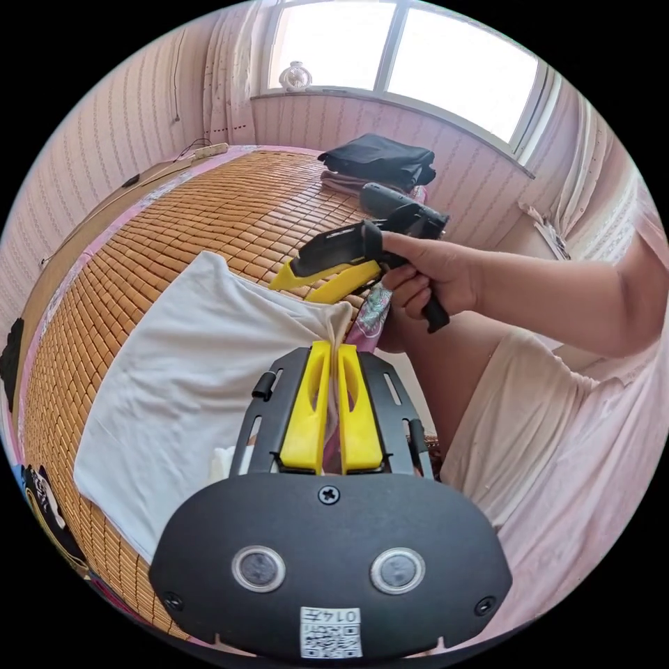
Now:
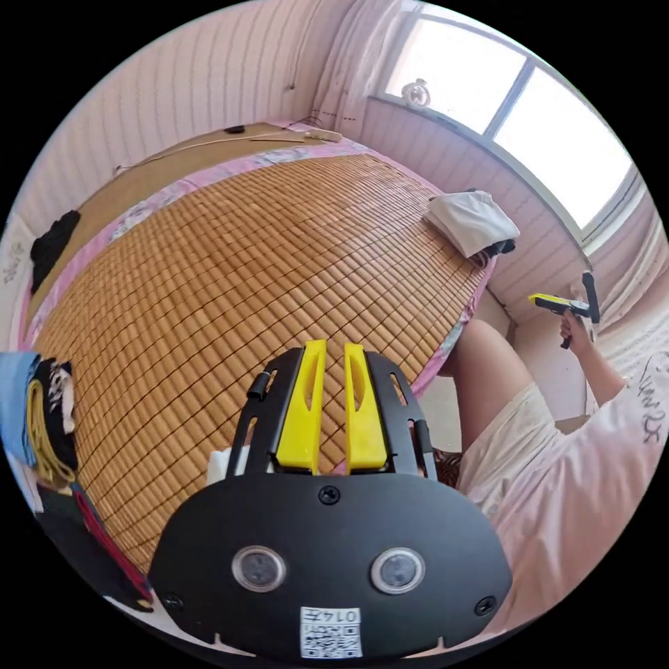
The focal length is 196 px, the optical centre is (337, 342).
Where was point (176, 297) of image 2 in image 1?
[75, 381]
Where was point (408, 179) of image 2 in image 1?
[299, 156]
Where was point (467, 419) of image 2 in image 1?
[443, 411]
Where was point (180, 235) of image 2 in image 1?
[75, 314]
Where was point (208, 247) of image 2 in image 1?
[90, 316]
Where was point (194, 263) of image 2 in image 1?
[82, 339]
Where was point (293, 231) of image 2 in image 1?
[158, 260]
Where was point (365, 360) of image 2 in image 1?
moved
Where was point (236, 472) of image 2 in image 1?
on the gripper
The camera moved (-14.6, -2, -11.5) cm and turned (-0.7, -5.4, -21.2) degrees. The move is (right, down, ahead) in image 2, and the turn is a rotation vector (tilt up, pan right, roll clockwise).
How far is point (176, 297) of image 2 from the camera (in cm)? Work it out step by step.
In image 1: (75, 381)
Lens distortion: too large to triangulate
Depth ≈ 30.1 cm
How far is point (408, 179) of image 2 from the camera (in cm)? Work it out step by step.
In image 1: (299, 156)
Lens distortion: too large to triangulate
Depth ≈ 71.3 cm
